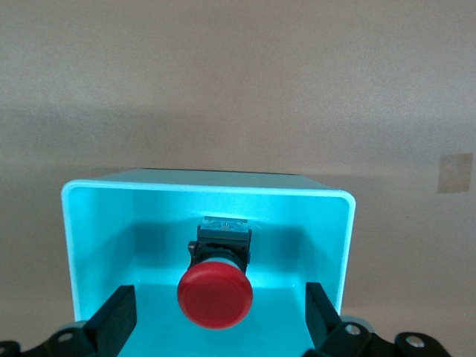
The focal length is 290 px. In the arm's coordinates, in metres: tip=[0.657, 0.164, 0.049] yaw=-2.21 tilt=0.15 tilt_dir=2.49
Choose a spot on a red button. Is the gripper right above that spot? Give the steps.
Red button: pixel (216, 291)
Spot straight below the gripper: (222, 290)
Gap right in the picture ≈ -0.002 m
Gap up in the picture ≈ 0.010 m
Picture right, in the arm's axes = (cos(yaw), sin(yaw)) = (cos(-2.21), sin(-2.21)) = (-0.597, -0.803)
Picture up, in the arm's axes = (-sin(yaw), cos(yaw)) = (0.803, -0.597)
Move = gap right · picture right + gap up · picture up = -0.002 · (-0.597, -0.803) + 0.010 · (0.803, -0.597) = (0.009, -0.004) m
Target = tip + move = (0.657, 0.164) + (0.009, -0.004) = (0.666, 0.160) m
Distance to move = √(0.009² + (-0.004)²) = 0.010 m
Lined up (within 0.02 m)? 0.010 < 0.02, so yes
